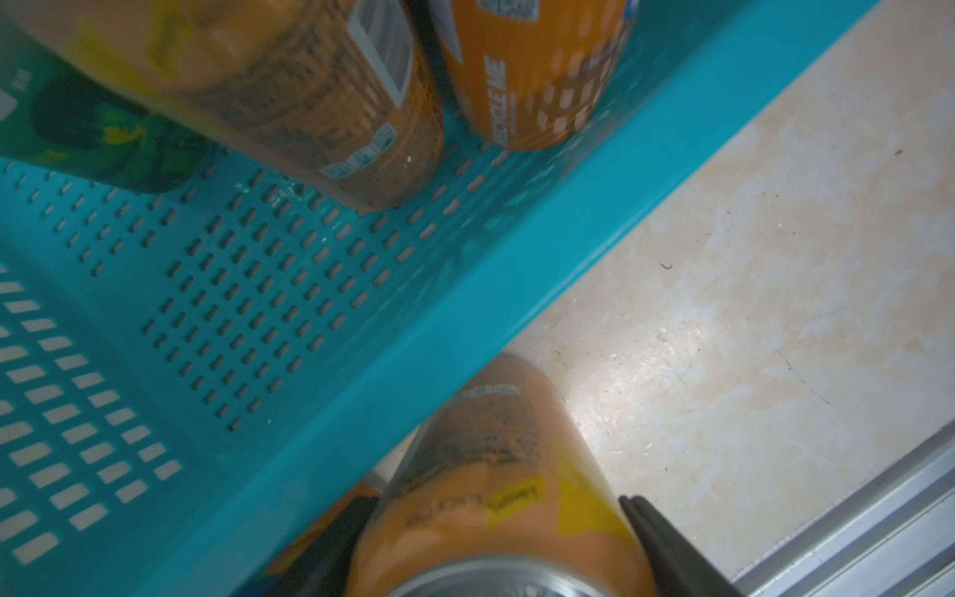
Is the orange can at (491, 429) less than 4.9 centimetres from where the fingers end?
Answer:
Yep.
